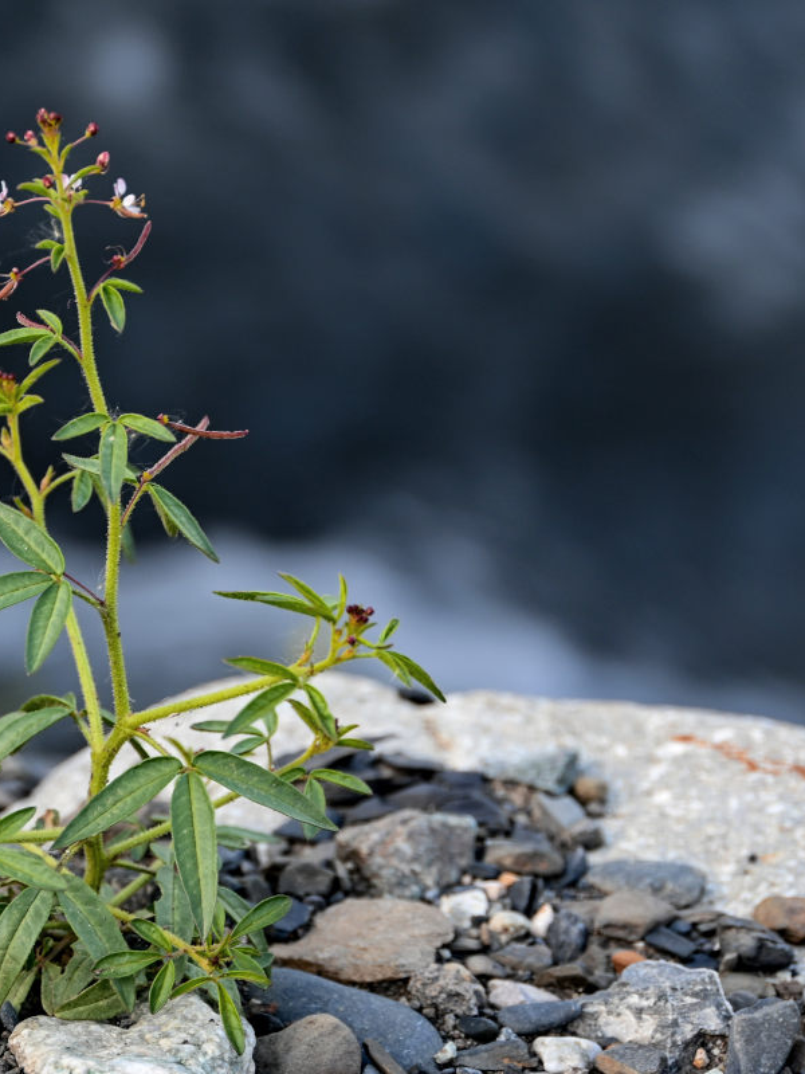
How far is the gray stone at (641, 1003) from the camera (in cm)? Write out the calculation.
Opposite edges: (585, 1000), (726, 1033)
Actual size: about 4.2 cm
Size in pixels = sqrt((726 - 585)^2 + (1033 - 1000)^2) = 145 px
Focal length: about 6070 px
Distance = focal length * actual size / size in pixels = 6070 * 4.2 / 145 = 175.8 cm
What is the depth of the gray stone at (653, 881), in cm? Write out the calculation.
Opposite edges: (589, 869), (704, 890)
Actual size: about 3.6 cm
Size in pixels = sqrt((704 - 589)^2 + (890 - 869)^2) = 117 px
Distance = focal length * actual size / size in pixels = 6070 * 3.6 / 117 = 186.8 cm
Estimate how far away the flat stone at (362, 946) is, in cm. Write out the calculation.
Opposite edges: (277, 944), (446, 943)
Actual size: about 5.0 cm
Size in pixels = sqrt((446 - 277)^2 + (944 - 943)^2) = 169 px
Distance = focal length * actual size / size in pixels = 6070 * 5.0 / 169 = 179.6 cm
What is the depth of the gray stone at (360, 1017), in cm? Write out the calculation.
Opposite edges: (254, 989), (435, 1055)
Actual size: about 5.6 cm
Size in pixels = sqrt((435 - 254)^2 + (1055 - 989)^2) = 193 px
Distance = focal length * actual size / size in pixels = 6070 * 5.6 / 193 = 176.1 cm
